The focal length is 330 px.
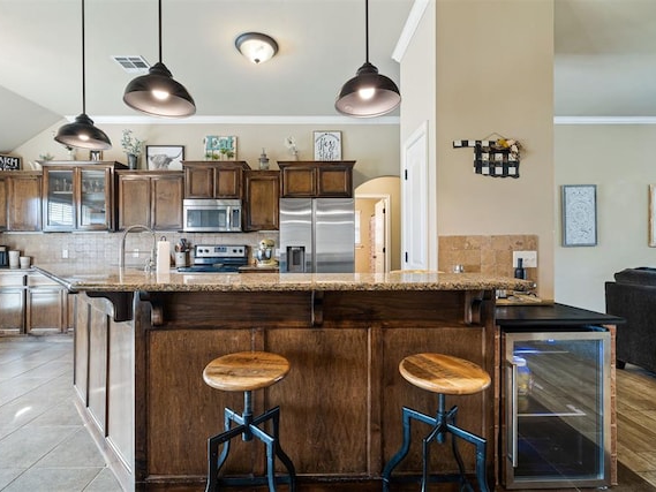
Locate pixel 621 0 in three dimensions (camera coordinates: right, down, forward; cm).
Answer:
(234, -196, 275)

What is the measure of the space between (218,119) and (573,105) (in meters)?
5.00

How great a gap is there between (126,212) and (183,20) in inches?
108

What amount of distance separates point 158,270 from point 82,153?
4.23 meters

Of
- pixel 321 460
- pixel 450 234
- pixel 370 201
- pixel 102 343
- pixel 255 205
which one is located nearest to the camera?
pixel 321 460

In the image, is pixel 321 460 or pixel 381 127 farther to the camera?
pixel 381 127

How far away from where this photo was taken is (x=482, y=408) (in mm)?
1740

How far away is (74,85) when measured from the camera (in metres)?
3.98

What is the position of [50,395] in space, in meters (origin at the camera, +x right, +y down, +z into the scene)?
(-2.38, 1.28, 2.76)

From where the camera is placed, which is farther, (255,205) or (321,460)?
(255,205)

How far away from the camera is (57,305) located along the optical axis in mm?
4270

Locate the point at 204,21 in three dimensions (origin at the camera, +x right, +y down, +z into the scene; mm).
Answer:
(-1076, -1954, 2862)

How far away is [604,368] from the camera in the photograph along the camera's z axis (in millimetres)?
1799

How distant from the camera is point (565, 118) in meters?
5.12

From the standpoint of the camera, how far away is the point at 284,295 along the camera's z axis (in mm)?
1657

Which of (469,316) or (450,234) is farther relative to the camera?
(450,234)

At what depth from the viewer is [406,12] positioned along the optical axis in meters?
2.79

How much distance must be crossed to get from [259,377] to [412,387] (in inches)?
32.2

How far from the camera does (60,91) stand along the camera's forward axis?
410 cm

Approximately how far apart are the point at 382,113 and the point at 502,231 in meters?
1.27

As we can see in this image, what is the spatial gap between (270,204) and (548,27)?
3372 millimetres

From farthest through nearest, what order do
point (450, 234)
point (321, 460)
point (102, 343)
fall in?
point (450, 234) → point (102, 343) → point (321, 460)

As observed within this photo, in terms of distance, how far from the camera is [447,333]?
67.6 inches
